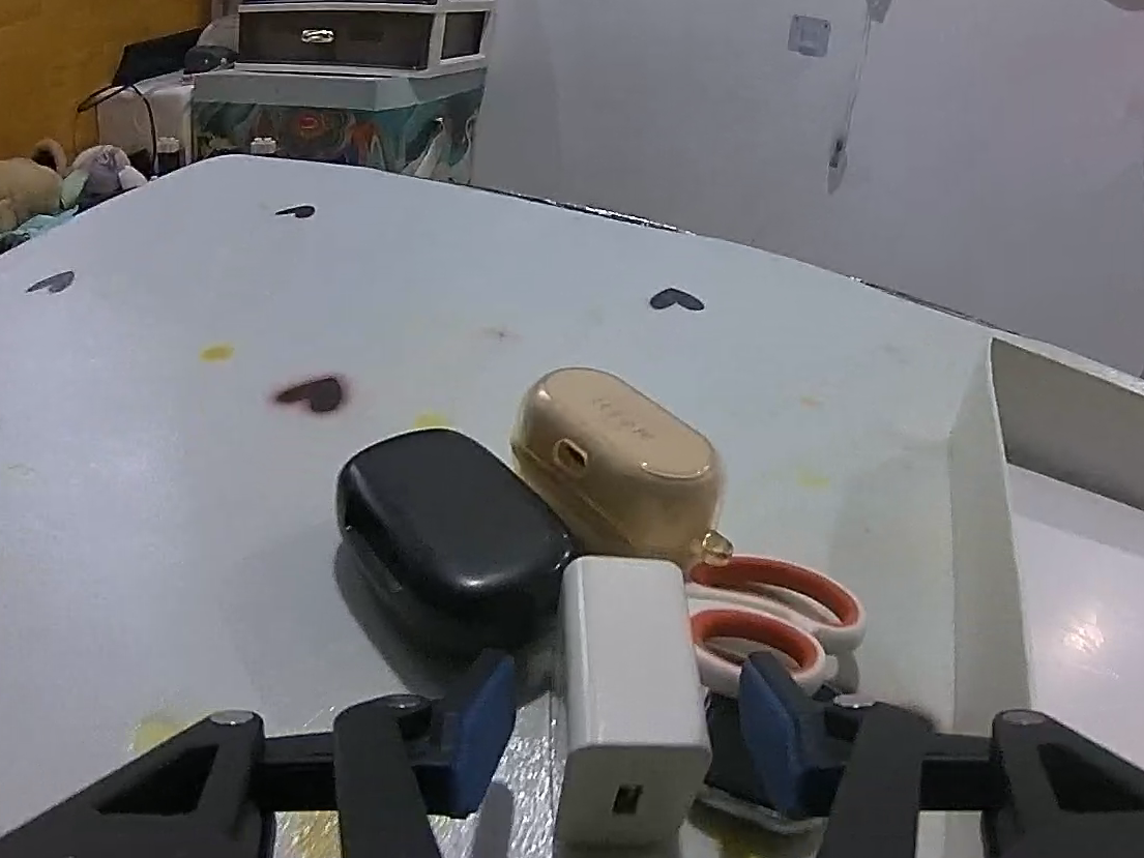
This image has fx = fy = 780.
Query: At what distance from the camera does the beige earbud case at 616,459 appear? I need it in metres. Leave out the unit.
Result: 0.215
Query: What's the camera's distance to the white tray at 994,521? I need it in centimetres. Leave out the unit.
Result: 21.9
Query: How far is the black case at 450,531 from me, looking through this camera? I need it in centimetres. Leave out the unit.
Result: 19.5
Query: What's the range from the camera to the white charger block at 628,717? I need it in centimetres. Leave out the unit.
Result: 14.2
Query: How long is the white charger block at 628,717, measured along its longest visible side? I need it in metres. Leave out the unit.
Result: 0.066
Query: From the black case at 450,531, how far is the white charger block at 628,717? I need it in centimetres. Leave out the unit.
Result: 7.7
